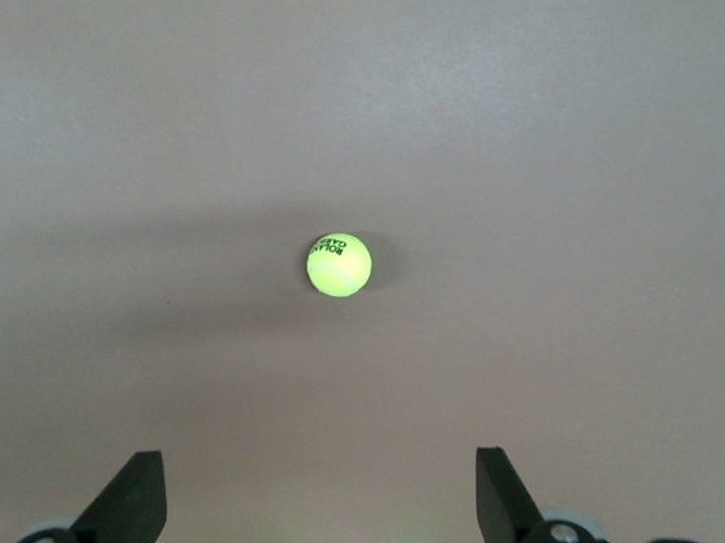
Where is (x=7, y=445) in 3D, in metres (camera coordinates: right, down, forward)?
(-0.450, 0.221, 0.659)

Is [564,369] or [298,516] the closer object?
[564,369]

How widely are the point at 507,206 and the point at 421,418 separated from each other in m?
0.276

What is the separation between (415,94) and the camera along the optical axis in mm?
556

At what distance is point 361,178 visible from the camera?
1.897 ft

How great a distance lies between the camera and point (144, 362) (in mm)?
632

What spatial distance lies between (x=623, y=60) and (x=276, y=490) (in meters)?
0.645

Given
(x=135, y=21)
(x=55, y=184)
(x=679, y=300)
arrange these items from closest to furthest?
(x=135, y=21) < (x=55, y=184) < (x=679, y=300)

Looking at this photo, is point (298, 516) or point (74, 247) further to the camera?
point (298, 516)

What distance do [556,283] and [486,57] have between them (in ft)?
0.859

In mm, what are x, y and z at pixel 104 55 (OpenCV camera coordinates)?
(-270, -227, 543)

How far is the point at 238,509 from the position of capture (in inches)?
26.96

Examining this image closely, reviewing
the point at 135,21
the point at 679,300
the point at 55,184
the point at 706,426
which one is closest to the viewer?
the point at 135,21

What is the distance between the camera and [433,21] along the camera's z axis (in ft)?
1.763

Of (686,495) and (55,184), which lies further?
(686,495)

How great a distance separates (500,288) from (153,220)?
40.2 cm

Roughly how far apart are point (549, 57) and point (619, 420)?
0.440m

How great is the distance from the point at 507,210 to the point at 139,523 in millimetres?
522

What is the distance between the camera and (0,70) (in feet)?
1.789

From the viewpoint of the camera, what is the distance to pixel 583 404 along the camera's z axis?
2.136 feet

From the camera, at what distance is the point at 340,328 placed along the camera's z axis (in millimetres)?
623

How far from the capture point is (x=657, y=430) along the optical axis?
2.168 ft

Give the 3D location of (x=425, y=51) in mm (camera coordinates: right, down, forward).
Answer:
(65, -229, 545)
